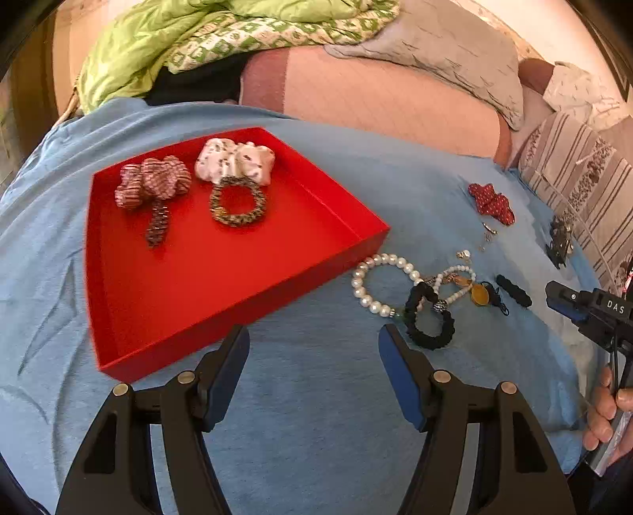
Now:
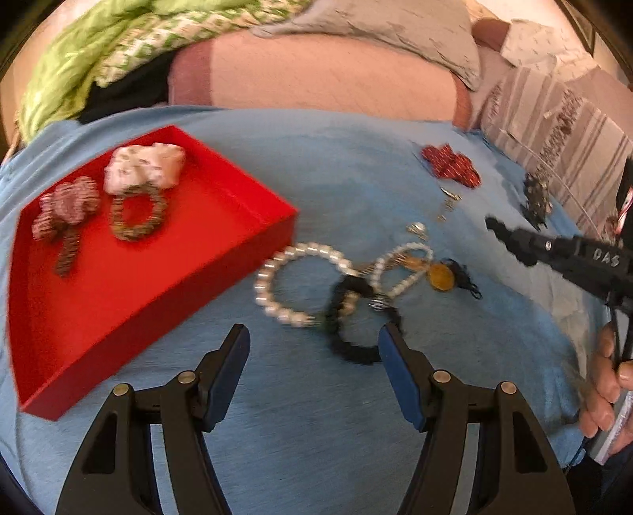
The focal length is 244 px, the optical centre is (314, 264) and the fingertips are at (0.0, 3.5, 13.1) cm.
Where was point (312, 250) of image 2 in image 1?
[391, 260]
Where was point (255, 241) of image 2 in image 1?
[356, 247]
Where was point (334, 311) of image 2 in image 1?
[413, 307]
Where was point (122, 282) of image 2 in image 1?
[227, 262]
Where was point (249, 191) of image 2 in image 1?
[344, 204]
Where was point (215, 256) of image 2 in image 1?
[328, 256]
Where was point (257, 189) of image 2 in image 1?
[354, 204]
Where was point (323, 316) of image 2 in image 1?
[402, 310]
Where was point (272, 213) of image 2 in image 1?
[365, 225]
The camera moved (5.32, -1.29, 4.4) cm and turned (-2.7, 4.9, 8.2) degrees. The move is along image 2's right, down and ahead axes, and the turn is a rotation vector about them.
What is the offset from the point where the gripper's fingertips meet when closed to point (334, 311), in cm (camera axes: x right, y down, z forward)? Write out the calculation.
In image 1: (413, 307)
Lens distortion: too large to triangulate
Depth ~ 14.2 cm
Right of the camera = (x - centre x) * depth / focal length = (334 - 314) * 14.2 / 244 = 1.2 cm
Down from the camera = (y - centre y) * depth / focal length = (311 - 264) * 14.2 / 244 = 2.7 cm
Offset = (right, down, depth) - fingertips = (1.2, 2.7, 14.2) - (0.0, 3.5, 13.1) = (1.2, -0.8, 1.1) cm
Between the fingers? maybe
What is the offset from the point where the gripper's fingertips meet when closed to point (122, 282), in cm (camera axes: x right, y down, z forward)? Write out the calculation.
In image 1: (227, 262)
Lens distortion: too large to triangulate
Depth ~ 13.8 cm
Right of the camera ~ -14.1 cm
Down from the camera ~ 1.3 cm
Offset = (right, down, depth) - fingertips = (-14.1, 1.3, 13.8) - (0.0, 3.5, 13.1) = (-14.1, -2.2, 0.7) cm
Between the fingers? no
